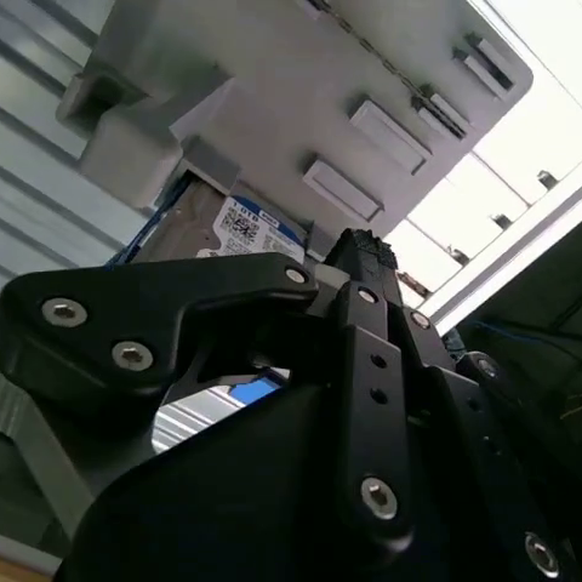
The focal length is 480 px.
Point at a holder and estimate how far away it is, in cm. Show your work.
Position in the image: (297, 97)
Opposite edges: (57, 118), (501, 118)
Apparent span = 501 − 57 = 444 px
Real span ≈ 26.1 cm
Depth = focal length × real span ÷ apparent span = 480 × 26.1 ÷ 444 = 28.2 cm
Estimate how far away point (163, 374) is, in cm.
7.0
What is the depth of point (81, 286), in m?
0.077
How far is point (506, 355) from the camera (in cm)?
141.7
